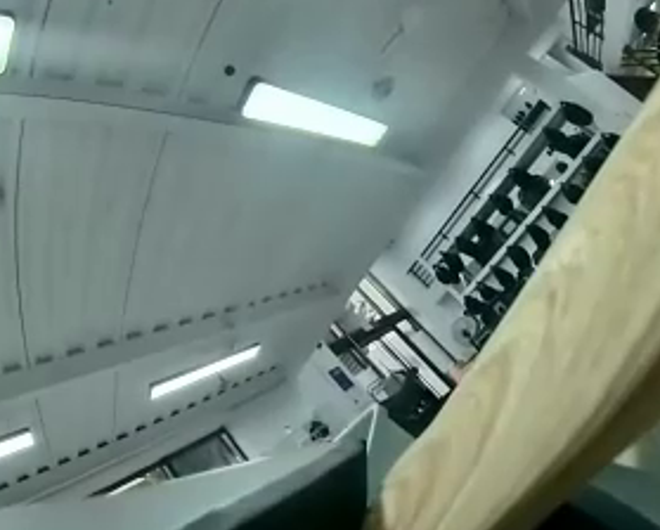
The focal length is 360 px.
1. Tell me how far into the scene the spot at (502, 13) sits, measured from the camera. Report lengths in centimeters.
260.6 cm
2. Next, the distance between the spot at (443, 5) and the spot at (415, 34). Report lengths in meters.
0.319 m
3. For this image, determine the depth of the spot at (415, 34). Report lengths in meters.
2.307 m
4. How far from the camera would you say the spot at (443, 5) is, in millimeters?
2216 mm
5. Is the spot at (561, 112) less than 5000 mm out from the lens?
yes
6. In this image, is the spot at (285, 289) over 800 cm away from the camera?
no
